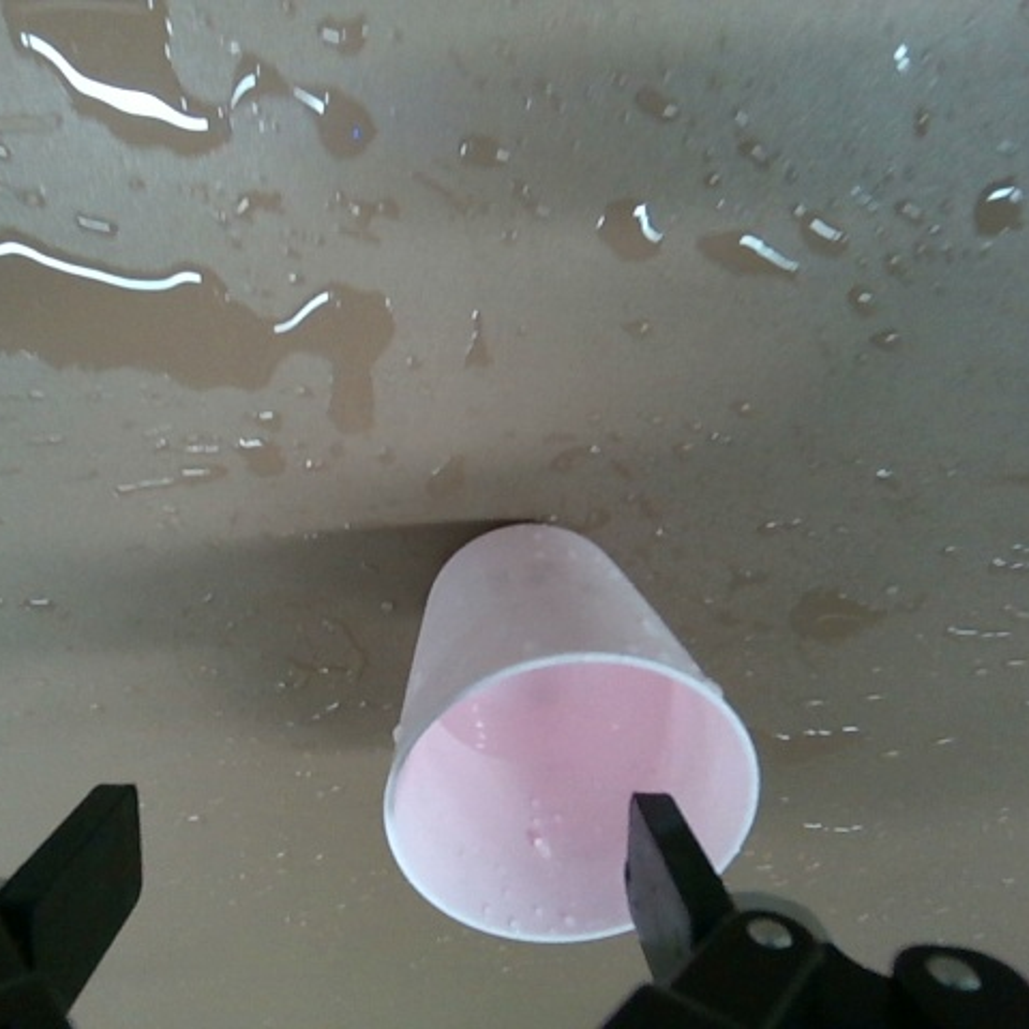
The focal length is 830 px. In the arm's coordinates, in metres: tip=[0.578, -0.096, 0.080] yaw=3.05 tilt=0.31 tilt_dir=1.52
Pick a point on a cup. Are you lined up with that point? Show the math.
Cup: pixel (519, 794)
Going straight down, the gripper lands at: (386, 813)
Offset right in the picture ≈ 0.033 m
Offset up in the picture ≈ -0.028 m (as if seen from straight overhead; perspective puts the point's pixel above the landing spot)
Picture right, in the arm's axes = (cos(yaw), sin(yaw)) = (cos(3.05), sin(3.05)) = (-0.996, 0.091)
Picture up, in the arm's axes = (-sin(yaw), cos(yaw)) = (-0.091, -0.996)
Move = offset right × picture right + offset up × picture up = 0.033 × (-0.996, 0.091) + (-0.028) × (-0.091, -0.996) = (-0.030, 0.031) m
Target = tip + move = (0.578, -0.096) + (-0.030, 0.031) = (0.548, -0.065) m
Distance to move = √((-0.030)² + 0.031²) = 0.043 m
Lined up (within 0.02 m)? 0.043 ≥ 0.02, so no
